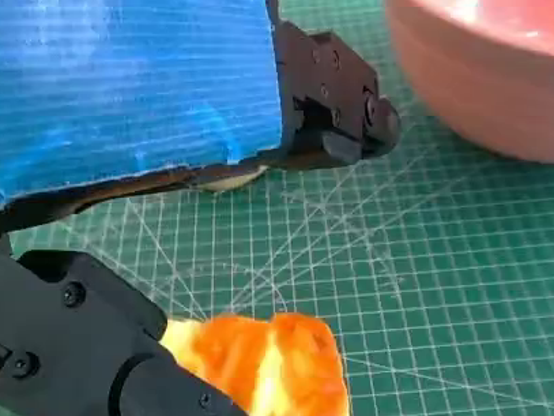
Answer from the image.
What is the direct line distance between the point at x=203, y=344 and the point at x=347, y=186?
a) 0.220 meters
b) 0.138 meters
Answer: b
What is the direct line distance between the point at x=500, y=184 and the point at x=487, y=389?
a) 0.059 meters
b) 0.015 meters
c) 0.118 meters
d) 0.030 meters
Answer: c
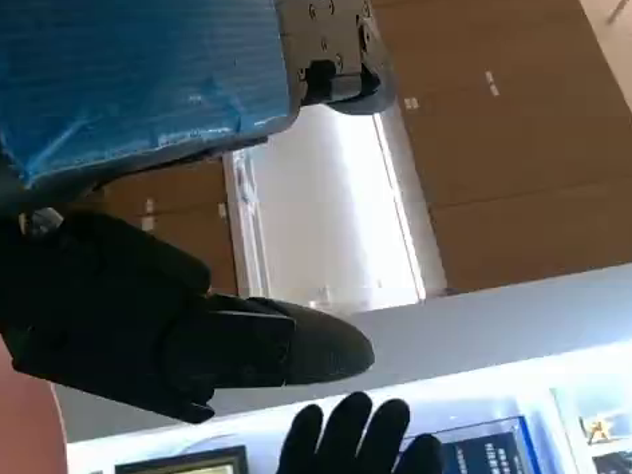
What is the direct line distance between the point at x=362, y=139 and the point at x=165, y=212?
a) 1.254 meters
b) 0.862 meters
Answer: b
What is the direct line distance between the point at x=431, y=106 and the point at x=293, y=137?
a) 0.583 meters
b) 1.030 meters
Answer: a
